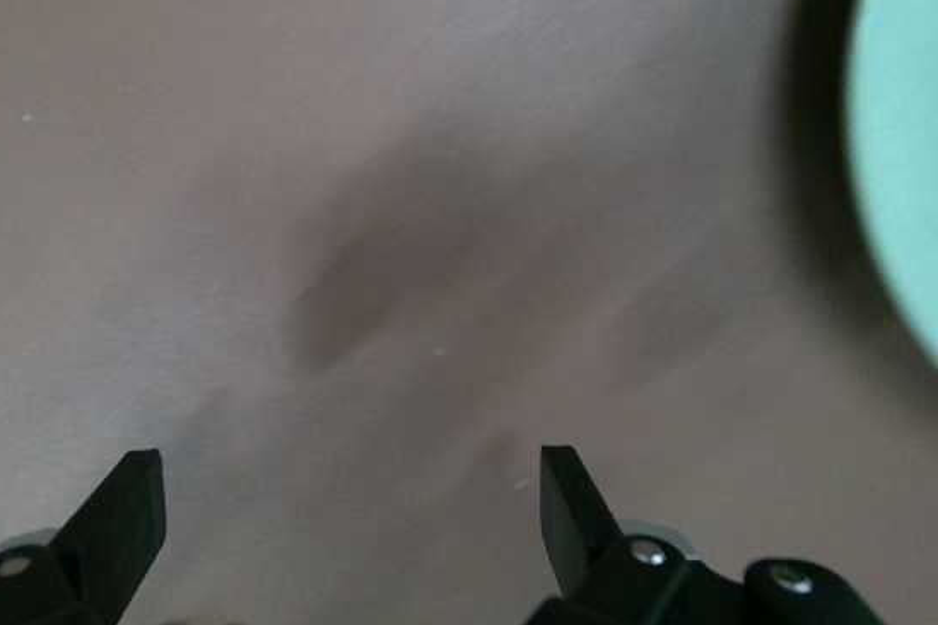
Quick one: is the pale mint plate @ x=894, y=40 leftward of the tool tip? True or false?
false
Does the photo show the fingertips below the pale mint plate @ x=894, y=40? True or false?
true
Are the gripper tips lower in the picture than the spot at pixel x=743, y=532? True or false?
false
